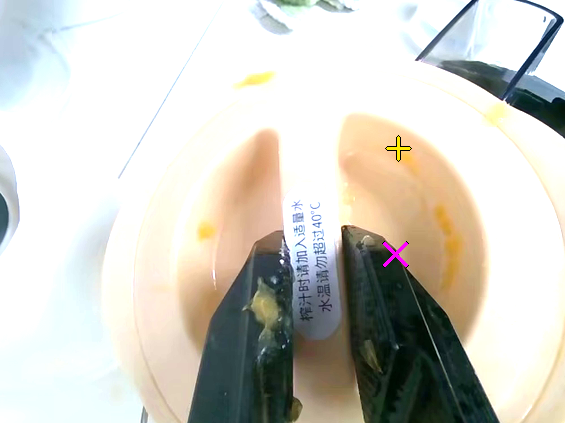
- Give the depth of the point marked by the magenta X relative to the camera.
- About 0.078 metres.
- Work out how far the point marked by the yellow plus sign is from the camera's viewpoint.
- About 0.110 metres.
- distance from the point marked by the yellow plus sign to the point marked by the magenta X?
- About 0.045 metres.
